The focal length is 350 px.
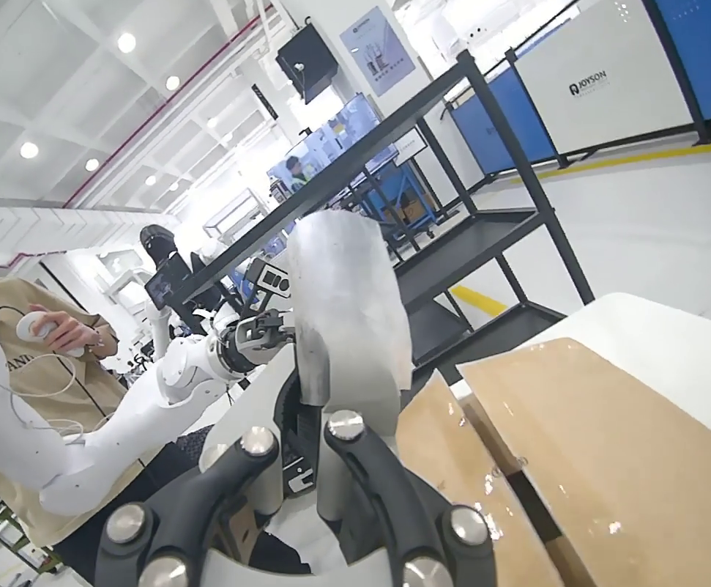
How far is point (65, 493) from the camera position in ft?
1.442

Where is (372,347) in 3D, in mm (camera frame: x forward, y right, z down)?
(104, 5, 17)

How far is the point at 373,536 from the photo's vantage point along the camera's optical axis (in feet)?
0.225

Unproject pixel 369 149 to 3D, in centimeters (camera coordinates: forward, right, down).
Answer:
(74.5, 2.6, -28.5)

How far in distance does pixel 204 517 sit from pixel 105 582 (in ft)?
0.063

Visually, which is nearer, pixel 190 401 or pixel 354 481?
pixel 354 481

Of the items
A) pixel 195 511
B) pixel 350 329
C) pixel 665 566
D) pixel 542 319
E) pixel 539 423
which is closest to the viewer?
pixel 195 511

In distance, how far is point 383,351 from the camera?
0.342 feet

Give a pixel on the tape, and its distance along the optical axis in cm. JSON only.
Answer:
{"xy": [341, 306], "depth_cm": 10.8}

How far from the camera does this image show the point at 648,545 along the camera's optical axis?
170mm

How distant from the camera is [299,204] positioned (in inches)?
29.20

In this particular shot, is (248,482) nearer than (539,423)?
Yes

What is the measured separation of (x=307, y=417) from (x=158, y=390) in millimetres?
484

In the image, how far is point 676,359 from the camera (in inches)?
18.31

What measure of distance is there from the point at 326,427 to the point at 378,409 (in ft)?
0.072

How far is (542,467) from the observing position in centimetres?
23.7

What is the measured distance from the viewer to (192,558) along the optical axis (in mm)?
53

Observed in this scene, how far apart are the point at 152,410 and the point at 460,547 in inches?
21.32
